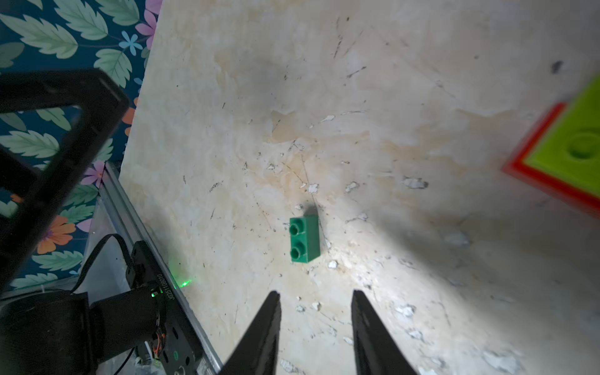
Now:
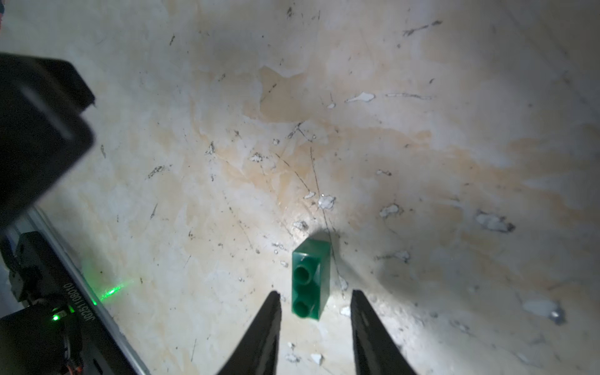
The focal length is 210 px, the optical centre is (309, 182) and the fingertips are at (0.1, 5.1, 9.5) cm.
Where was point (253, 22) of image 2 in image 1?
[266, 87]
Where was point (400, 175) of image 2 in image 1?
[355, 162]
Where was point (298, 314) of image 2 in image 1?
[293, 259]
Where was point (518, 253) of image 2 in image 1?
[433, 201]
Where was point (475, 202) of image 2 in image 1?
[401, 171]
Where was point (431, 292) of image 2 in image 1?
[384, 240]
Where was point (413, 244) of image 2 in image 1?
[368, 207]
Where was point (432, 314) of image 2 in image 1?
[386, 257]
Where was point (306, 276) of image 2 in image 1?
[296, 230]
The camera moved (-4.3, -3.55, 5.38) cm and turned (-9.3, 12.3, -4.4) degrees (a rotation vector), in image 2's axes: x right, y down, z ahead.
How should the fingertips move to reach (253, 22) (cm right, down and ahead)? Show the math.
Match in image 1: (266, 87)
Lens distortion: small
With the camera's turn undone = (266, 87) rotated by (9.3, -12.3, 4.4) degrees = (219, 28)
Shift in x = 219 - 253 = -34 px
Pixels from centre = 219 - 309 = -90 px
Depth = (focal length * move right - pixels from centre * move ahead) / shift = (210 * (-4.3) - (-90) * 5.38) / (-34) = (-903 - (-484.2)) / (-34) = -418.8 / (-34) = 12.3 cm
Right of the camera ~ -3.3 cm
Down from the camera ~ -8.7 cm
From the fingertips = (right, down, depth) - fingertips = (-3.3, -8.7, 12.3) - (0.1, 5.1, 9.5) = (-3.4, -13.8, 2.8) cm
Between the fingers? no
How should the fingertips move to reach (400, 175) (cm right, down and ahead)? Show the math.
Match in image 1: (355, 162)
Lens distortion: small
With the camera's turn undone = (355, 162) rotated by (9.3, -12.3, 4.4) degrees = (312, 130)
Shift in x = 312 - 400 = -88 px
Pixels from centre = 312 - 309 = 3 px
Depth = (focal length * move right - pixels from centre * move ahead) / shift = (210 * (-4.3) - 3 * 5.38) / (-88) = (-903 - 16.14) / (-88) = -919.14 / (-88) = 10.4 cm
Right of the camera = (x - centre x) * depth / focal length = (400 - 309) * 10.4 / 210 = 4.5 cm
Down from the camera = (y - centre y) * depth / focal length = (175 - 182) * 10.4 / 210 = -0.3 cm
From the fingertips = (right, down, depth) - fingertips = (4.5, -0.3, 10.4) - (0.1, 5.1, 9.5) = (4.4, -5.4, 0.9) cm
Between the fingers? no
